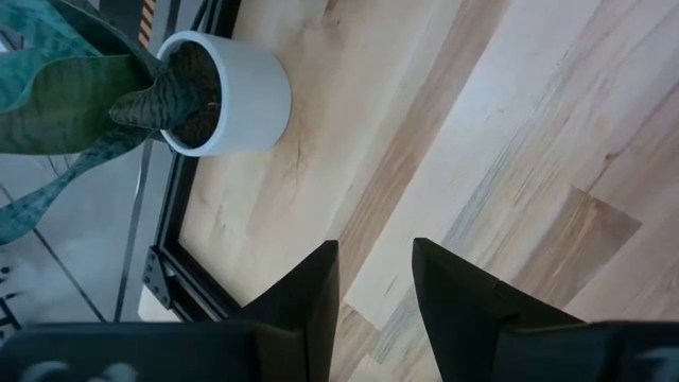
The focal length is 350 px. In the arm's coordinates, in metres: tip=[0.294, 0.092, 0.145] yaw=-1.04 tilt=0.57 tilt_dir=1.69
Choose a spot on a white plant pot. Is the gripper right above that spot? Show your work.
White plant pot: pixel (228, 100)
Where the gripper would land: (470, 196)
Offset right in the image ≈ -0.161 m
Offset up in the image ≈ 0.070 m
Image right, in the arm's axes = (cos(yaw), sin(yaw)) = (cos(-1.04), sin(-1.04)) = (0.506, -0.862)
Image up, in the arm's axes = (-sin(yaw), cos(yaw)) = (0.862, 0.506)
Move = offset right × image right + offset up × image up = -0.161 × (0.506, -0.862) + 0.070 × (0.862, 0.506) = (-0.021, 0.174) m
Target = tip + move = (0.294, 0.092) + (-0.021, 0.174) = (0.273, 0.266) m
Distance to move = √((-0.021)² + 0.174²) = 0.175 m
Lined up (within 0.02 m)? 0.175 ≥ 0.02, so no
